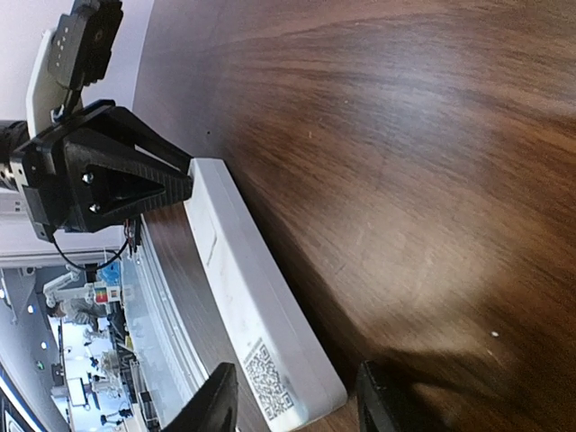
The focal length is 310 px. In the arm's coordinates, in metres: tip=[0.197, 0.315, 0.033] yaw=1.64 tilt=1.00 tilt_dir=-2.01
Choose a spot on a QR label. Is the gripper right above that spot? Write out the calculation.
QR label: at (271, 391)
Where the gripper would land: (304, 375)
Error right in the picture ~ -0.014 m
Error up in the picture ~ -0.012 m
Picture right, in the arm's axes = (cos(yaw), sin(yaw)) = (cos(1.64), sin(1.64)) = (-0.069, 0.998)
Picture up, in the arm's axes = (-sin(yaw), cos(yaw)) = (-0.998, -0.069)
Move = error right * picture right + error up * picture up = -0.014 * (-0.069, 0.998) + (-0.012) * (-0.998, -0.069) = (0.013, -0.013) m
Target = tip + move = (0.197, 0.315) + (0.013, -0.013) = (0.210, 0.302) m
Distance to move = sqrt(0.013**2 + (-0.013)**2) = 0.018 m
Lined up (within 0.02 m)? 0.018 < 0.02, so yes
